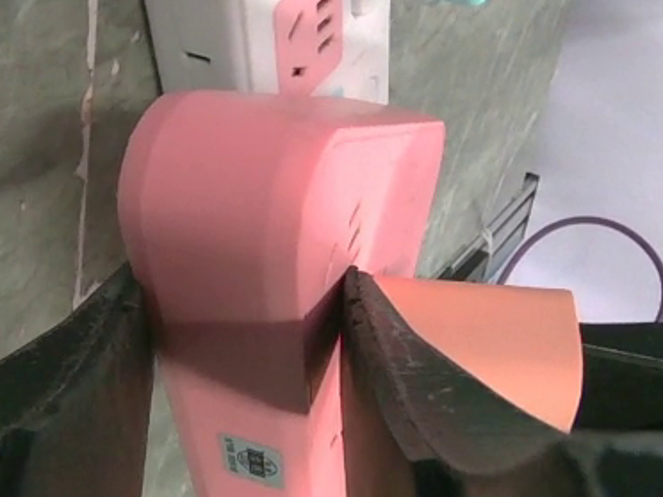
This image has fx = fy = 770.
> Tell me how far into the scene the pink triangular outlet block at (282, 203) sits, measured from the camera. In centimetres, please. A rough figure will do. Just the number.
11
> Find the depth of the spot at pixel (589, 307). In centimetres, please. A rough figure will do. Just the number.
83
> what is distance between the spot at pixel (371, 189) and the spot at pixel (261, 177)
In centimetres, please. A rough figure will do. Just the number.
4
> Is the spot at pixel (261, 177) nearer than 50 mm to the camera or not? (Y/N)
N
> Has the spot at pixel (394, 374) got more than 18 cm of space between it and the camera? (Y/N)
N
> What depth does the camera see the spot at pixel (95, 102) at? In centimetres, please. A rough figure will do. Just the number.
18
